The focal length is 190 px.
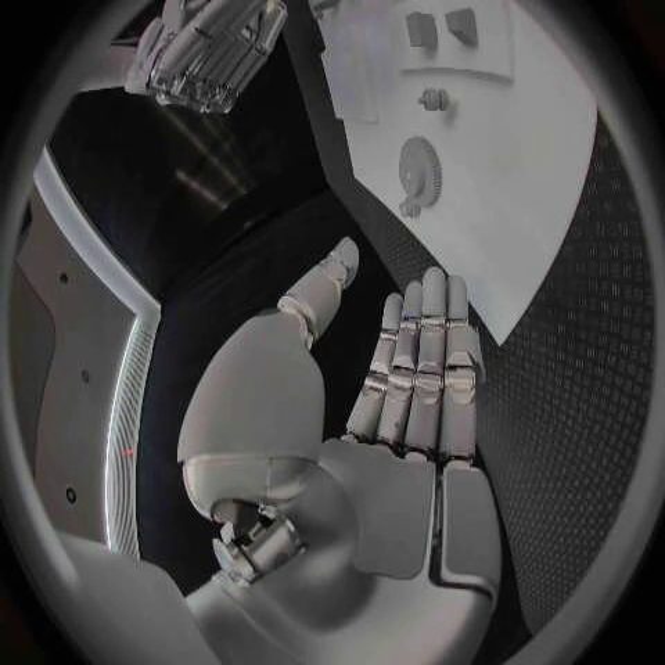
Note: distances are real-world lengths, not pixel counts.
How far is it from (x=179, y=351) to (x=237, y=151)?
1087 millimetres

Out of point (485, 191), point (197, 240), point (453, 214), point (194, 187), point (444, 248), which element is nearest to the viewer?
point (485, 191)

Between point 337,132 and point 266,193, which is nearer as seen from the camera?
point 337,132

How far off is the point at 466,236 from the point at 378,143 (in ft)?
0.58

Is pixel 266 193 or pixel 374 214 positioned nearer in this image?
pixel 374 214

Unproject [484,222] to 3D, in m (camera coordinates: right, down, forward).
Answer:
(0.118, -0.070, 0.113)

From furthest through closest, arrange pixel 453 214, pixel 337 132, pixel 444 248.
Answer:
pixel 337 132 → pixel 444 248 → pixel 453 214

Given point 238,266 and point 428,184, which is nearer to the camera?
point 428,184

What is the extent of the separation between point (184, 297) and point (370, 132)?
1.57 meters

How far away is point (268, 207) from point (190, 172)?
0.59 metres

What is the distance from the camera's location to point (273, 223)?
4.264 ft

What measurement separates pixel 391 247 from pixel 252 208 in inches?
48.79

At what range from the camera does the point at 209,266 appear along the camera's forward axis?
4.175 ft

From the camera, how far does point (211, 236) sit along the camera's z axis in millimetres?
1168

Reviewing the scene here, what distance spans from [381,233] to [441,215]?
0.22 metres

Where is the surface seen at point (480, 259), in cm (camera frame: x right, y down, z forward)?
(12.9, -5.2, 13.5)

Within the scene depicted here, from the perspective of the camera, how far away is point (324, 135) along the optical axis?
0.46 meters

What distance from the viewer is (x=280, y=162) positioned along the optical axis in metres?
1.04

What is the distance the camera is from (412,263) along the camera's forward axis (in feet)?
0.95

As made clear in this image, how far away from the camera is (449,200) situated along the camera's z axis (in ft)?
0.47

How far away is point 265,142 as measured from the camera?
89.0 centimetres

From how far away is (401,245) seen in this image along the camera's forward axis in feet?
1.01

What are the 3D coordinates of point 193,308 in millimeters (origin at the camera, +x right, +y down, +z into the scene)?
(-1025, -136, 1132)
